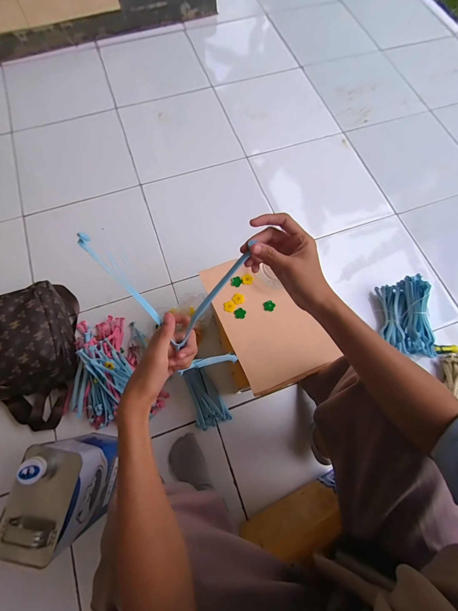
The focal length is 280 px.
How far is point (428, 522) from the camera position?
0.34m

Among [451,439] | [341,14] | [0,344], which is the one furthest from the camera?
[341,14]

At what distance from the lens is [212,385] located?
759 millimetres

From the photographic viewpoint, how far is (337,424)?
42.0 centimetres

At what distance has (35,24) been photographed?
1.09 m

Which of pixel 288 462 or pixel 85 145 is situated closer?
pixel 288 462

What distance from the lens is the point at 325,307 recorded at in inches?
13.03

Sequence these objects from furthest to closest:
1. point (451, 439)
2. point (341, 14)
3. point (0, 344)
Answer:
point (341, 14), point (0, 344), point (451, 439)

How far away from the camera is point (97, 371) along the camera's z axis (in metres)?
0.66

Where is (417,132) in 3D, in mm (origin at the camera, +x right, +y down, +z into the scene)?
(730, -669, 1107)

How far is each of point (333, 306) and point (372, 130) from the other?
126.5 centimetres

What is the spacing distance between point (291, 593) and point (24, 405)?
0.70 meters

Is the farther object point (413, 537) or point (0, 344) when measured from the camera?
point (0, 344)

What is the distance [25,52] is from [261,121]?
98.1 cm

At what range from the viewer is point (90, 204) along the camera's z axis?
911mm

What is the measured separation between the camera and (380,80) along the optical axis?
42.42 inches

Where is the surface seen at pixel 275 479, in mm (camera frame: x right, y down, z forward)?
(112, 423, 691)

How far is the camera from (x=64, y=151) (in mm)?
1022

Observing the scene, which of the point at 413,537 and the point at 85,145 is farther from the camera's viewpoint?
the point at 85,145

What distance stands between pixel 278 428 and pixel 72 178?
1.11 meters

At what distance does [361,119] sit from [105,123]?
3.093ft

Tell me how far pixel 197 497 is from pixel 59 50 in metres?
1.63

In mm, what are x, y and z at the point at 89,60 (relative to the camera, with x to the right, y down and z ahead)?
(-571, -1000, 1170)
